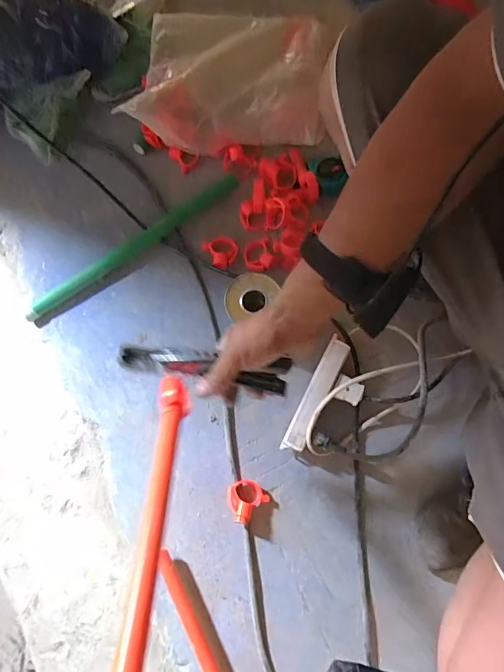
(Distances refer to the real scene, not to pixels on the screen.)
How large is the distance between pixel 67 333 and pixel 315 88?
23.48 inches

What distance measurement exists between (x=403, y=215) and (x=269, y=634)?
1.899 ft

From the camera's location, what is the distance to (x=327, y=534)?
0.603m

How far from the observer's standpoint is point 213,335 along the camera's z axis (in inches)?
27.16

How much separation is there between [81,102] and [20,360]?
0.469m

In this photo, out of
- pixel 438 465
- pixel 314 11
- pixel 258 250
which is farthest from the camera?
pixel 314 11

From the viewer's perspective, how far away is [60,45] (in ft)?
2.255

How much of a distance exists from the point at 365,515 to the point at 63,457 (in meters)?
0.487

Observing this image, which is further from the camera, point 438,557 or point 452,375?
point 452,375

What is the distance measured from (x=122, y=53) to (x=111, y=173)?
20.6 cm

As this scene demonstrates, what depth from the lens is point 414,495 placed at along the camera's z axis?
23.90 inches

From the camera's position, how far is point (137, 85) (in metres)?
0.749

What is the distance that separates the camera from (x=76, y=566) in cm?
63.6

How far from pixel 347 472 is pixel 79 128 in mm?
740

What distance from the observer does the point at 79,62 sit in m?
0.705

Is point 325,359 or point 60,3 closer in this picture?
point 325,359

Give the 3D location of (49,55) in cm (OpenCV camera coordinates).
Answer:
(-34.1, -47.1, 69.0)

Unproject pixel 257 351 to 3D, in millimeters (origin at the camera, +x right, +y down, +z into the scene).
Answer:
(5, 14, 382)

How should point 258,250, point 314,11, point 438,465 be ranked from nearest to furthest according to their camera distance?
point 438,465
point 258,250
point 314,11

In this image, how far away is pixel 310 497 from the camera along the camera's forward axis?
0.614 meters

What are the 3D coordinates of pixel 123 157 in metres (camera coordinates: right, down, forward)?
(-0.237, -0.329, 0.755)

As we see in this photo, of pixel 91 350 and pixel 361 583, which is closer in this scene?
pixel 361 583

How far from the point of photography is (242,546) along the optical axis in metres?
0.605
